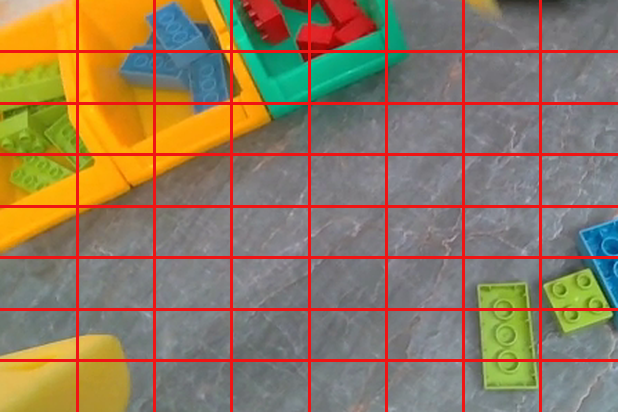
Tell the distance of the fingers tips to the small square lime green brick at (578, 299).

The distance separating the small square lime green brick at (578, 299) from the fingertips is 0.271 m.

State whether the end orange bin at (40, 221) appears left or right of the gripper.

The end orange bin at (40, 221) lies to the gripper's left.

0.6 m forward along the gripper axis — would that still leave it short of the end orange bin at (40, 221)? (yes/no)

no

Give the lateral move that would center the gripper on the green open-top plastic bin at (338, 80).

Compared with the fingertips, the green open-top plastic bin at (338, 80) sits off to the side by 0.044 m to the left.

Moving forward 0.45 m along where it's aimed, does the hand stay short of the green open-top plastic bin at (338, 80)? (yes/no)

no

